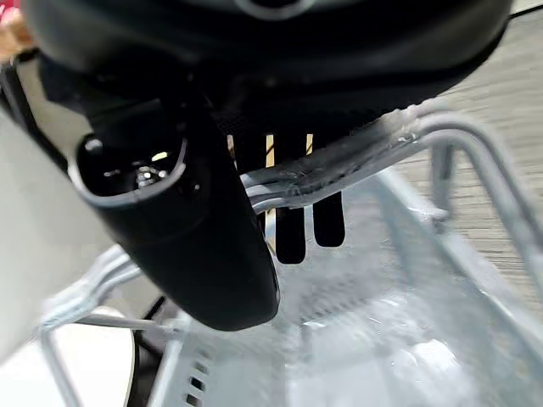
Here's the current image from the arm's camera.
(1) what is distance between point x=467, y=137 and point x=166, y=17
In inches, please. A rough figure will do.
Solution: 4
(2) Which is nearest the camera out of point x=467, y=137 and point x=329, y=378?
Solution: point x=467, y=137
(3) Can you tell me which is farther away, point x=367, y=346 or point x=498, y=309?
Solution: point x=367, y=346
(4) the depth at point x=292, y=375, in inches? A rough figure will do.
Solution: 15
